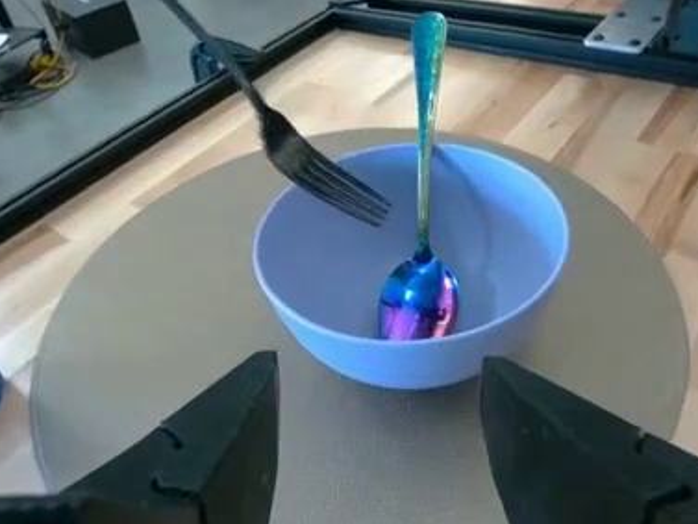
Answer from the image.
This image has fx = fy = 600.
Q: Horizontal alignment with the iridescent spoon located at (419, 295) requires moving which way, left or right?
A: It's right for the iridescent spoon located at (419, 295).
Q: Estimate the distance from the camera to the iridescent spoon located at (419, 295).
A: Around 0.302m.
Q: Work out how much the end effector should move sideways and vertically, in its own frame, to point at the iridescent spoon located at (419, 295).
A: Move 0.033m right and 0.057m down.
